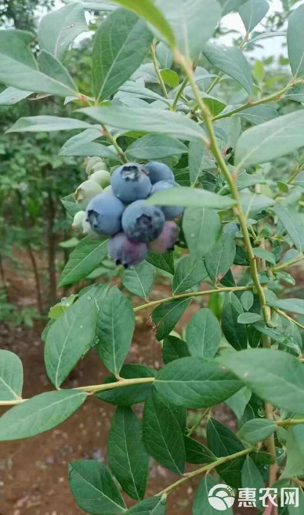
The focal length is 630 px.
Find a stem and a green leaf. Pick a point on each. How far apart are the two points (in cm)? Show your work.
Stem: pixel (232, 187), depth ≈ 23.9 cm
Green leaf: pixel (147, 121), depth ≈ 22.3 cm
Difference in the image plane ≈ 3.9 cm
Depth difference = 23.9 - 22.3 = 1.6 cm
Total distance = sqrt(difference in the image plane^2 + depth difference^2) = sqrt(3.9^2 + 1.6^2) = 4.2 cm
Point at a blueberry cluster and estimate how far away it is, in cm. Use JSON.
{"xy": [134, 212], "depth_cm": 23.3}
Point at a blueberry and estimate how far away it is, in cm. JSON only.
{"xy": [142, 221], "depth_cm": 23.3}
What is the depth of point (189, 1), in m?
0.230
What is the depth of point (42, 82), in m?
0.237
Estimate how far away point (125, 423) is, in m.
0.320
